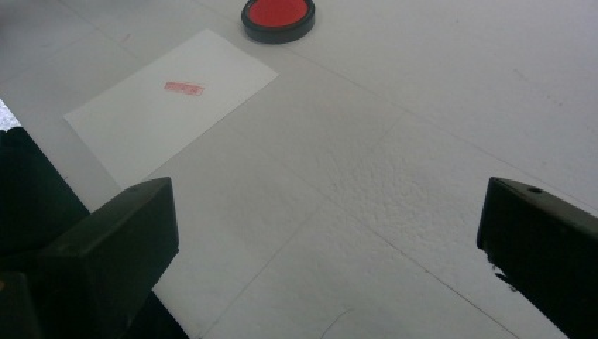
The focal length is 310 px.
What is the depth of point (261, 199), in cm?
19.7
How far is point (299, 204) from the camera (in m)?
0.193
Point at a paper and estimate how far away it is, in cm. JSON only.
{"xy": [144, 119], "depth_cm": 24.2}
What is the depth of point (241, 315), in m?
0.162
